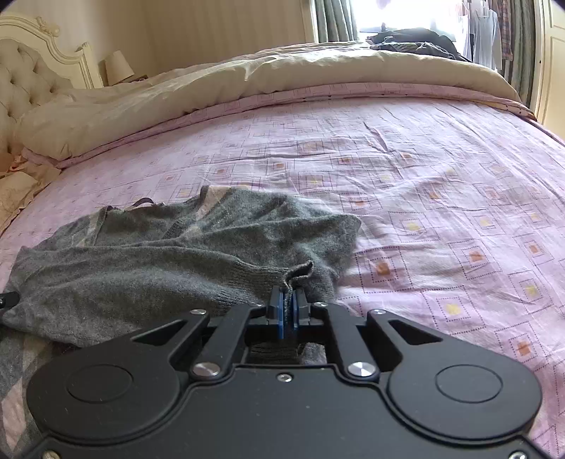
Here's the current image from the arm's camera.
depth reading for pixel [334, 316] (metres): 0.088
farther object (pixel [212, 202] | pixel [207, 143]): pixel [207, 143]
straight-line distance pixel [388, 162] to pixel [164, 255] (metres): 0.256
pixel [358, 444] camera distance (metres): 0.034
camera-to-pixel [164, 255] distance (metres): 0.203
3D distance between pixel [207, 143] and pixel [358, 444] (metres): 0.453
